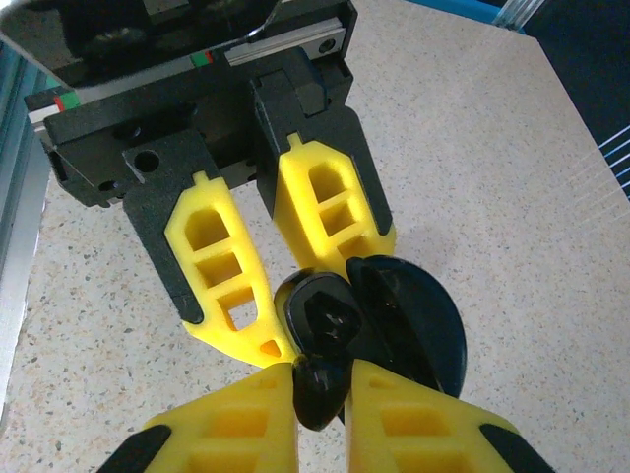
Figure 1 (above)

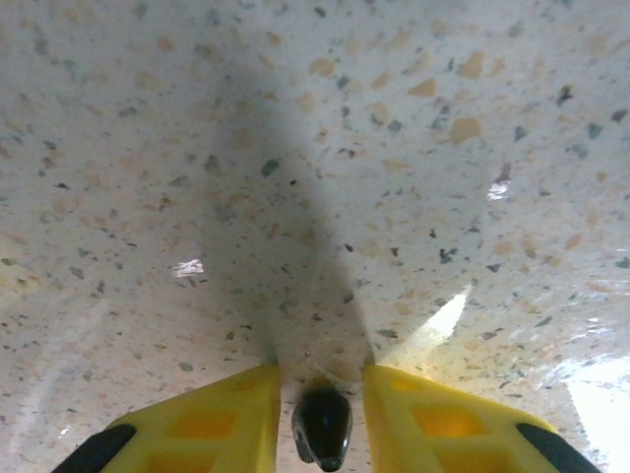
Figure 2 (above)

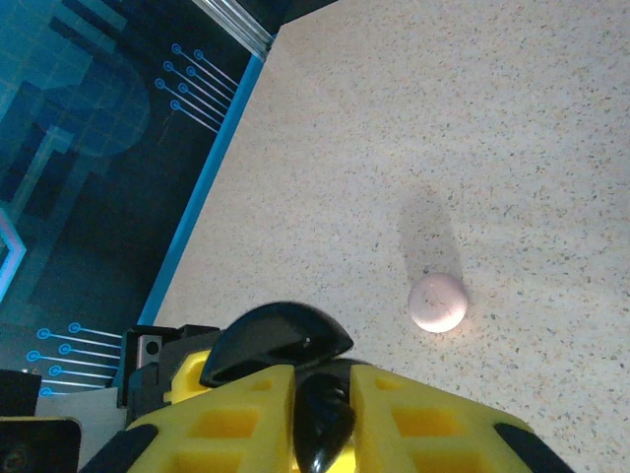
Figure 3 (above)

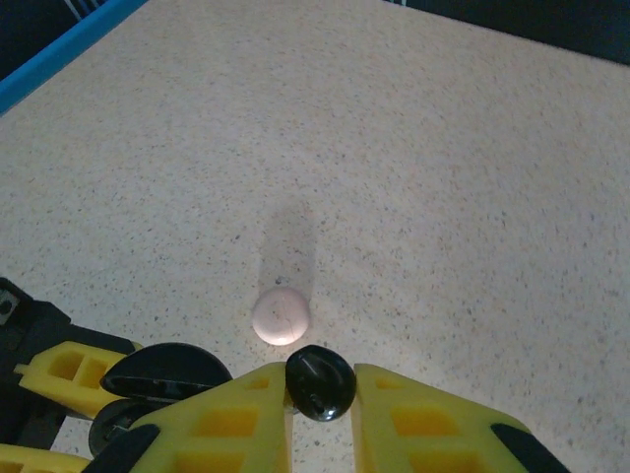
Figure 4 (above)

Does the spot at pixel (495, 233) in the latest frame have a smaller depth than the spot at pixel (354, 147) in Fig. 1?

No

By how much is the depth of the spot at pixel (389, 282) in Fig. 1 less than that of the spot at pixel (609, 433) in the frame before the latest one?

13.8 centimetres

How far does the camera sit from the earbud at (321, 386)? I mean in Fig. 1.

8.0 centimetres

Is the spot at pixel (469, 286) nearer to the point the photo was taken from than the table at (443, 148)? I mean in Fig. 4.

Yes

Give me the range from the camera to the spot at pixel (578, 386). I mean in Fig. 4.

28.8 centimetres

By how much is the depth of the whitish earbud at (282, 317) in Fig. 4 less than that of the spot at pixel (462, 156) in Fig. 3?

5.3 centimetres

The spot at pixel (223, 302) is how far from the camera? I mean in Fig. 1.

10.5 centimetres

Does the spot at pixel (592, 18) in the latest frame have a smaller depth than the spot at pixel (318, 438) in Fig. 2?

No

